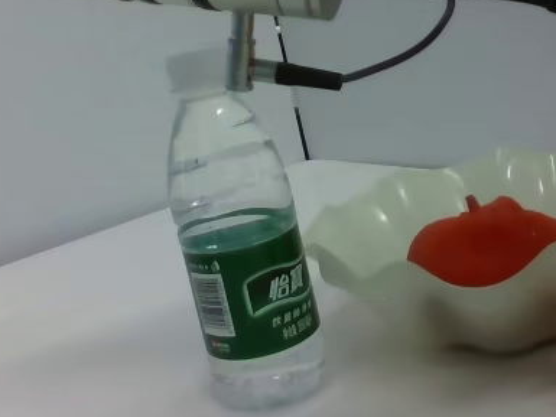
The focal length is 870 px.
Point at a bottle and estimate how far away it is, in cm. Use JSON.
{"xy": [231, 201], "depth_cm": 41.4}
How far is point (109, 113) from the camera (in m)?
0.899
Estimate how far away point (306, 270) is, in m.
0.436
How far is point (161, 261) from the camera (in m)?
0.721
